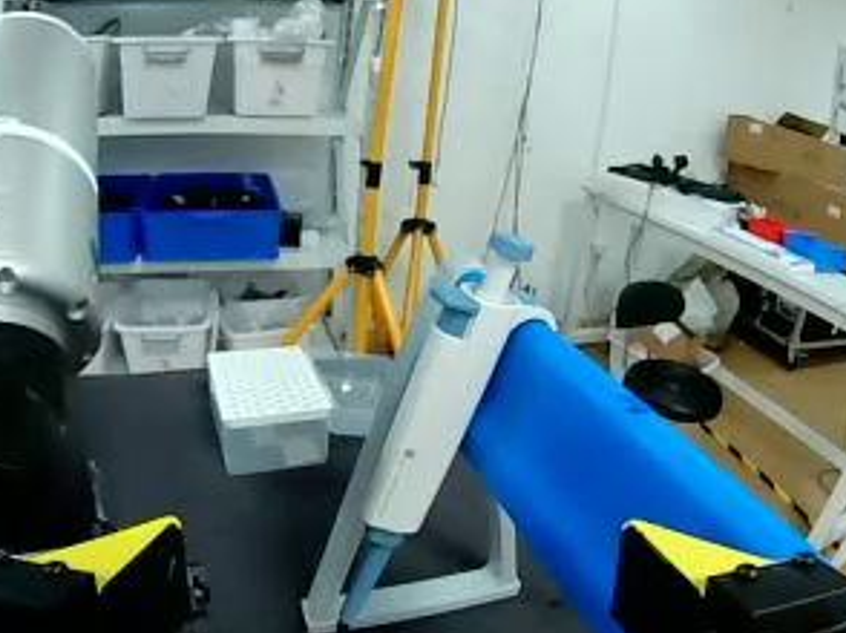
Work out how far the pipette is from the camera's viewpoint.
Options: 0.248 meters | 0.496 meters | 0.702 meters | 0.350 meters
0.248 meters

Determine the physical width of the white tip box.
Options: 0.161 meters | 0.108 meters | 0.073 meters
0.108 meters

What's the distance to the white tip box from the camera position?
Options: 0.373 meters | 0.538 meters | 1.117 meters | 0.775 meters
0.538 meters

